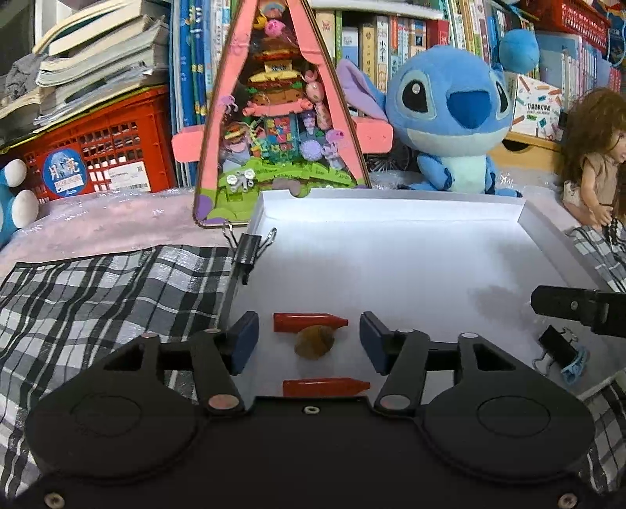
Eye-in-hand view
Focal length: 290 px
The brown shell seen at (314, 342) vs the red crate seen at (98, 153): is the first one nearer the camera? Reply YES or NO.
YES
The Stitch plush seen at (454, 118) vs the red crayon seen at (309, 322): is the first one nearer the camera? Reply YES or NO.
NO
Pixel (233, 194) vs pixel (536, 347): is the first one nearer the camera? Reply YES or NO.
NO
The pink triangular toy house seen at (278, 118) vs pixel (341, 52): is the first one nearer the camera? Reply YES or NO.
YES
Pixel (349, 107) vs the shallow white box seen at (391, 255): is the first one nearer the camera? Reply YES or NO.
NO
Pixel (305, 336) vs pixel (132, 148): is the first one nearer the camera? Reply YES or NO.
YES
